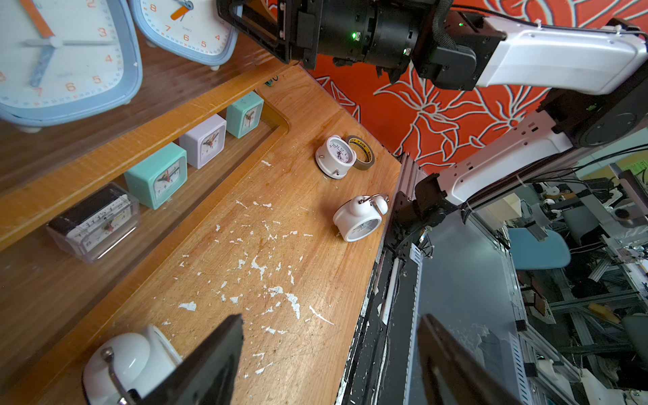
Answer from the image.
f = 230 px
**Should a stitched panorama frame go on the left or right edge to reveal more space on the blue clock at (71, 61)'s side of the gripper?**
Left

**To stretch a string straight from the camera to one object, which needs the shorter string, the blue clock at (71, 61) or the white round clock at (336, 156)?**
The blue clock

**If this photo were cropped to just its right half, would most of the blue clock at (71, 61) survive the crop?**
No

**Under the convention that brightness falls off with distance from the lens in a depth image, which object shows up more brightly, the white round clock at (336, 156) or the blue clock at (71, 61)?**
The blue clock

